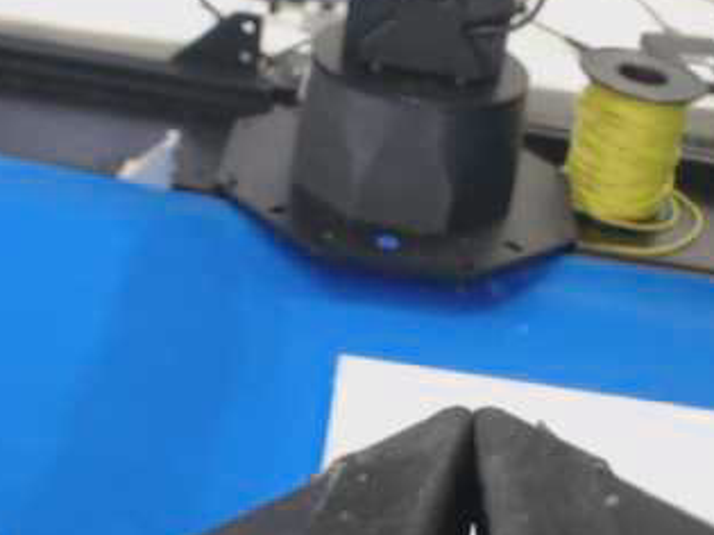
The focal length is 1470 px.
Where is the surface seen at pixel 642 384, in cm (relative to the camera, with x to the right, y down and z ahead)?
(12.7, 5.1, 64.6)

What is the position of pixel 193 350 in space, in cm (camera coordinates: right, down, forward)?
(-6.8, 3.5, 62.7)

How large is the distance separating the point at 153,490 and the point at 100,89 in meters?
0.392

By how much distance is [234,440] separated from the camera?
57.0 cm

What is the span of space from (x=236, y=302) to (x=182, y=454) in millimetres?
121

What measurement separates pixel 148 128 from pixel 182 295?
201mm

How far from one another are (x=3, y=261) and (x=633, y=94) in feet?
1.034

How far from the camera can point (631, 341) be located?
0.678 m

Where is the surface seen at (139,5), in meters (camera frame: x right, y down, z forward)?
(-0.145, -0.175, 1.027)

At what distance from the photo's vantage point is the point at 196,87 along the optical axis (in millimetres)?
867

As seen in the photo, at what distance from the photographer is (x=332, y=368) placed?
624mm

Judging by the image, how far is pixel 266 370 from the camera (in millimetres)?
617

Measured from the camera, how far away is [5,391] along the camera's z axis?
590 mm

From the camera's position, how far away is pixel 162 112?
865mm

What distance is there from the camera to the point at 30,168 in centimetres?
77.5

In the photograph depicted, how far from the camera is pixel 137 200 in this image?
2.467 ft
